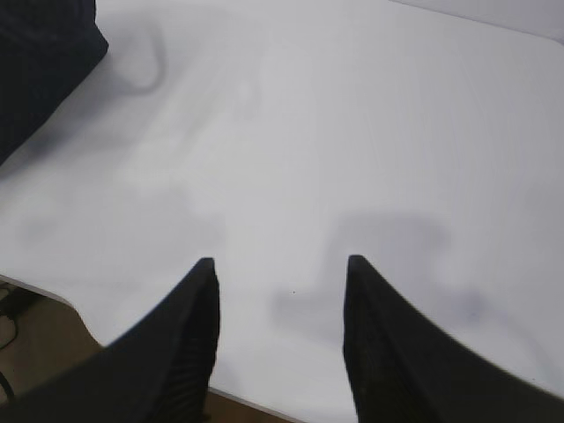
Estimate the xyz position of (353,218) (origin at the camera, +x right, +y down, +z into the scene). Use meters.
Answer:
(0.067, 0.022, 0.412)

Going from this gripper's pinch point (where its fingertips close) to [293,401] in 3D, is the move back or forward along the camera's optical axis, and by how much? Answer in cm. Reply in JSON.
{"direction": "forward", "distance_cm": 19.4}

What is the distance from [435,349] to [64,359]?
1058mm

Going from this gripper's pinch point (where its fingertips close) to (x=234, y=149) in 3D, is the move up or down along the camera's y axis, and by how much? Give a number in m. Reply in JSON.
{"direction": "up", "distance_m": 0.074}

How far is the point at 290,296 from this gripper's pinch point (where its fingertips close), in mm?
248

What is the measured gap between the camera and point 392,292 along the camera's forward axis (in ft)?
0.317

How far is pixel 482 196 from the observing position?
440 millimetres

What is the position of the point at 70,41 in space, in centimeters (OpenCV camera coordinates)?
(-17.2, -12.4, 35.2)

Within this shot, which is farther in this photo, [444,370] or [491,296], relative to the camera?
[491,296]

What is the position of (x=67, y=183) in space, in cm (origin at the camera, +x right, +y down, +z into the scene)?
(-20.4, -1.1, 41.0)

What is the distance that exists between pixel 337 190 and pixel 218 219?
12.0 cm

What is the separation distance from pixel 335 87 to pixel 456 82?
0.153 m

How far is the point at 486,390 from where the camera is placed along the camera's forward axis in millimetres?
62

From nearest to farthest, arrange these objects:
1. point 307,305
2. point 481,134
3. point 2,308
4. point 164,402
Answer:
point 164,402 → point 307,305 → point 481,134 → point 2,308

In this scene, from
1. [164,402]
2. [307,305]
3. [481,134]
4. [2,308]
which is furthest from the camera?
[2,308]

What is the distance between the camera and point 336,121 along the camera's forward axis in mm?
490

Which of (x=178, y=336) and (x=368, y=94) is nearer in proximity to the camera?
(x=178, y=336)

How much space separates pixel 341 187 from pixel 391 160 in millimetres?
68

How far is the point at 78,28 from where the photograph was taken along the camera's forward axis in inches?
13.96

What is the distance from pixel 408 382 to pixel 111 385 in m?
0.044

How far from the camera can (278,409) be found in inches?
12.26

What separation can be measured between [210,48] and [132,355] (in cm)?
52.7

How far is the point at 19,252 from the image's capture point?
0.366 metres

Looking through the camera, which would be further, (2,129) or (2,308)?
(2,308)

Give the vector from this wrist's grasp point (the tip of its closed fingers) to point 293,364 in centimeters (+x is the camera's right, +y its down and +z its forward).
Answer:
(0.9, 10.3, 20.9)

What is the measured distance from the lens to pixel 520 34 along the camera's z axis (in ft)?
2.012

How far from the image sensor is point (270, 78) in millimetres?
525
